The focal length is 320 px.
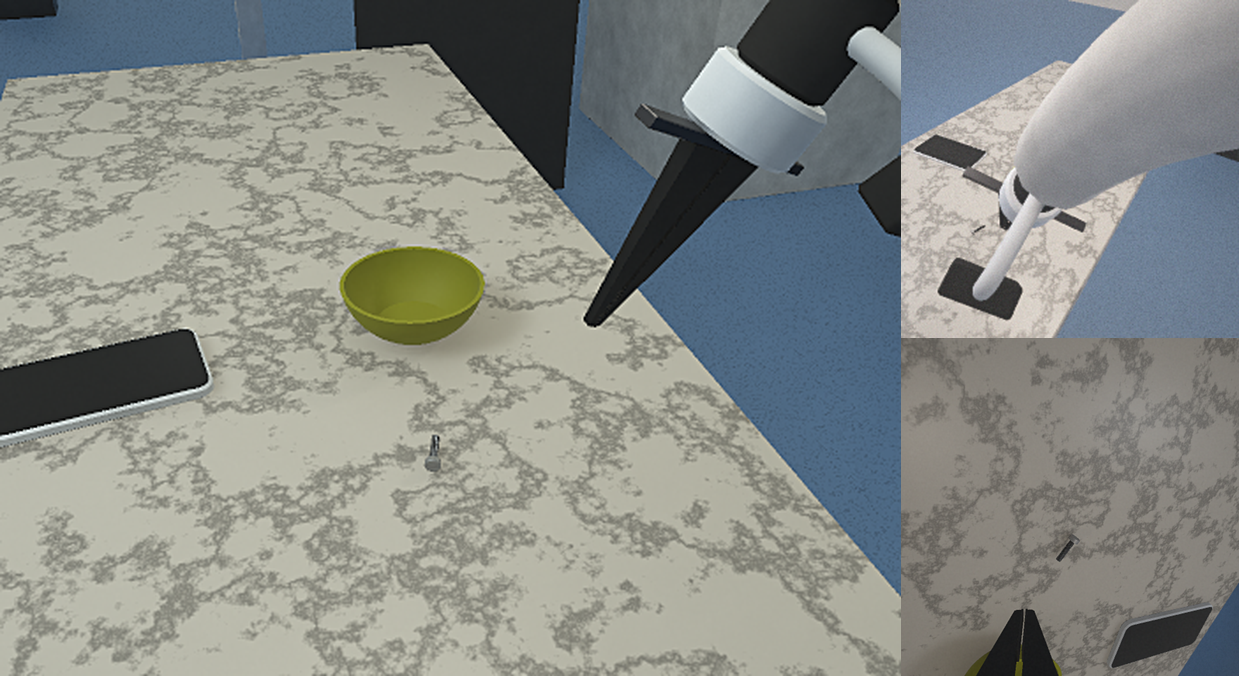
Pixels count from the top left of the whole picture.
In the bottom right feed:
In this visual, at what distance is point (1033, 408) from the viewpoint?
0.204 meters

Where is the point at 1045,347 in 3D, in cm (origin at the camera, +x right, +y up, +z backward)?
(-1.5, 9.4, -19.0)

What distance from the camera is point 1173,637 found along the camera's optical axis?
0.434 metres

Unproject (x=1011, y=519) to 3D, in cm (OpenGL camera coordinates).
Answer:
(-4.3, -1.0, -23.5)

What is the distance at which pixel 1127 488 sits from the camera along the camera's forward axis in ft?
0.913

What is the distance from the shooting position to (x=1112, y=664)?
1.284ft

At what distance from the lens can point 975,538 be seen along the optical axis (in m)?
0.228

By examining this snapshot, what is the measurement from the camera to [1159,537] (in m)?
0.331

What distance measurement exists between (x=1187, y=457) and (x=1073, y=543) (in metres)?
0.128

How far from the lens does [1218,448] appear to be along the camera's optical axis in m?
0.310

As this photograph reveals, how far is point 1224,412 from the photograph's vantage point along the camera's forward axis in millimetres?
291

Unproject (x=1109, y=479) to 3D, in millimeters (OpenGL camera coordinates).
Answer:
(31, 22, -264)

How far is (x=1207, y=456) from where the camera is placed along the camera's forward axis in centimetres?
30.8
